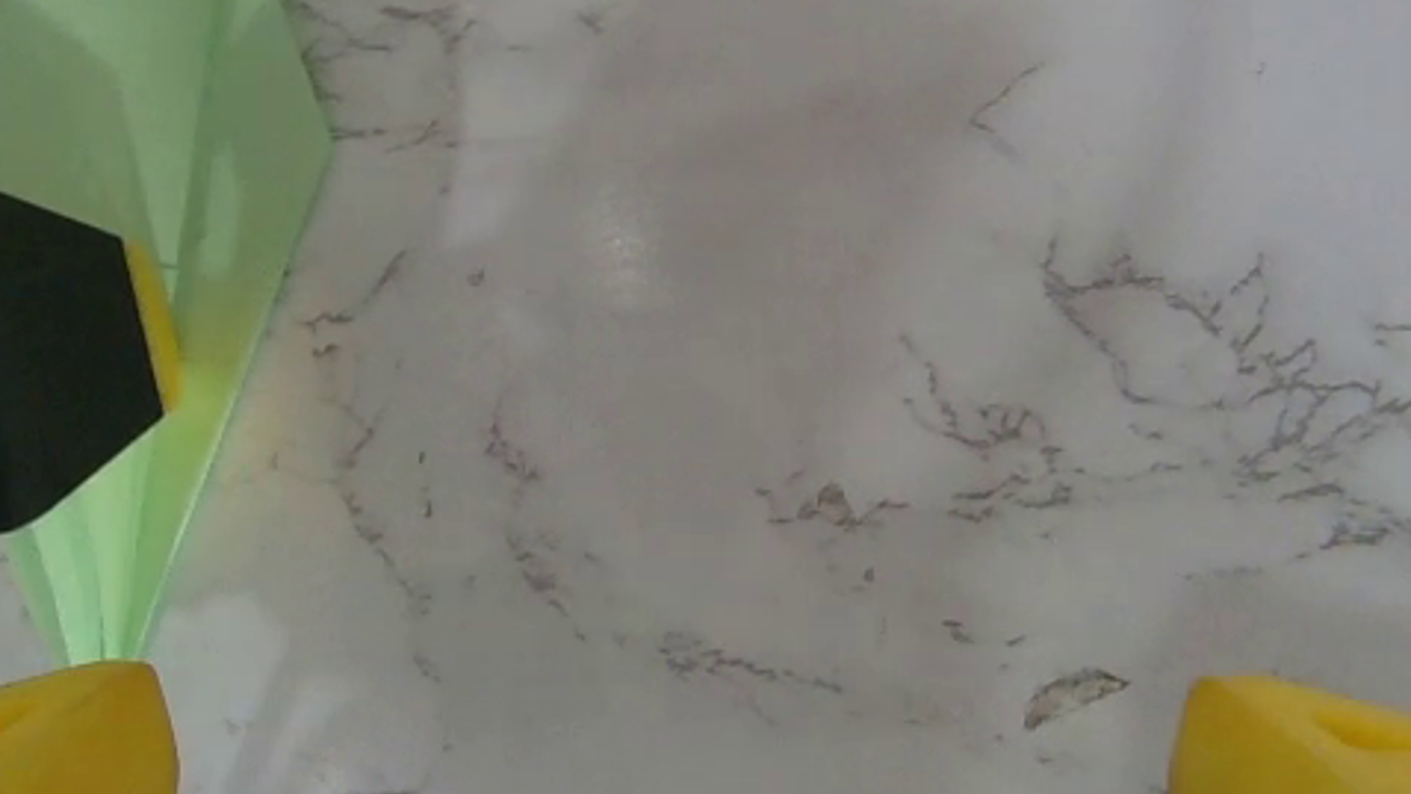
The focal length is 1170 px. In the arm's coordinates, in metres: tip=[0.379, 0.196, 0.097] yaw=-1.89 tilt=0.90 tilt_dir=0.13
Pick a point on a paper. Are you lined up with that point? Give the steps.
Paper: pixel (205, 154)
Going straight down, the gripper lands at: (964, 725)
Gap right in the image ≈ -0.168 m
Gap up in the image ≈ 0.126 m
Image right, in the arm's axes = (cos(yaw), sin(yaw)) = (cos(-1.89), sin(-1.89)) = (-0.314, -0.949)
Image up, in the arm's axes = (-sin(yaw), cos(yaw)) = (0.949, -0.314)
Move = gap right · image right + gap up · image up = -0.168 · (-0.314, -0.949) + 0.126 · (0.949, -0.314) = (0.172, 0.120) m
Target = tip + move = (0.379, 0.196) + (0.172, 0.120) = (0.551, 0.316) m
Length of the move = √(0.172² + 0.120²) = 0.210 m
Lined up (within 0.02 m)? 0.210 ≥ 0.02, so no
